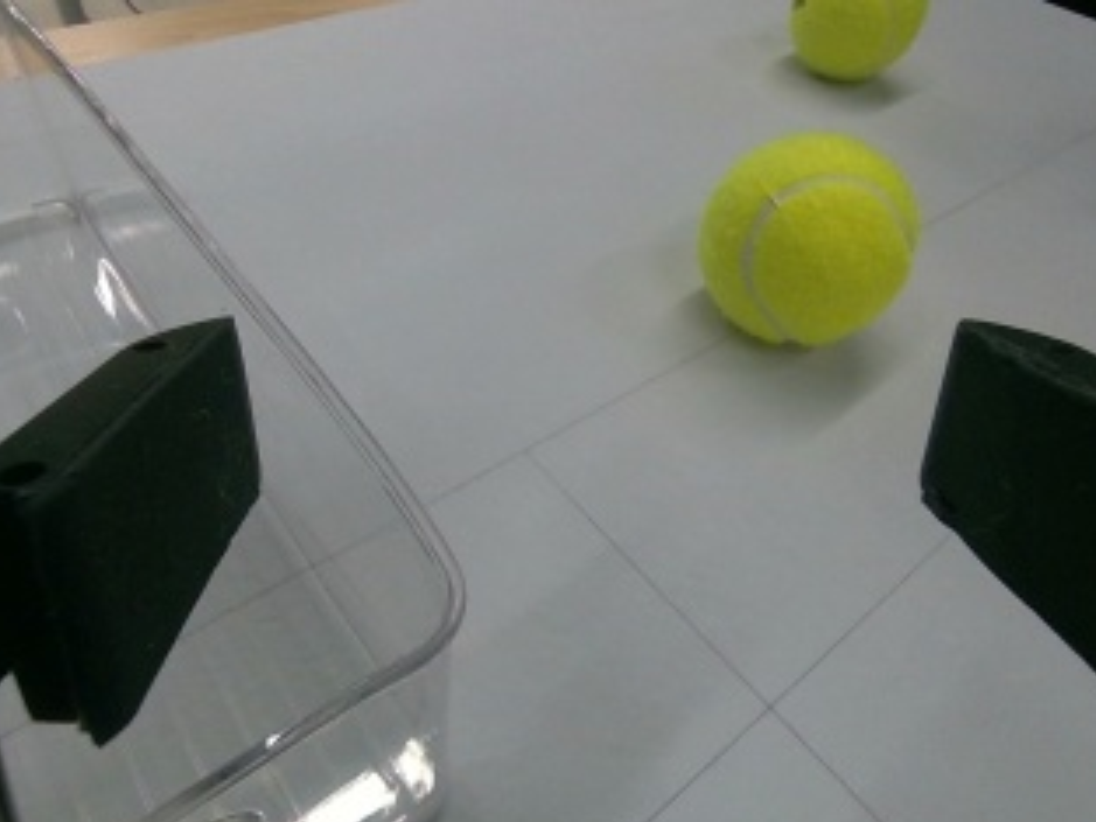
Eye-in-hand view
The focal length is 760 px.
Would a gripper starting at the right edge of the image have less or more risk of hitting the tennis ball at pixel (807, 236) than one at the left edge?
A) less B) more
B
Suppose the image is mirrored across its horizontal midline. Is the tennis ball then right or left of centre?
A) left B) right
B
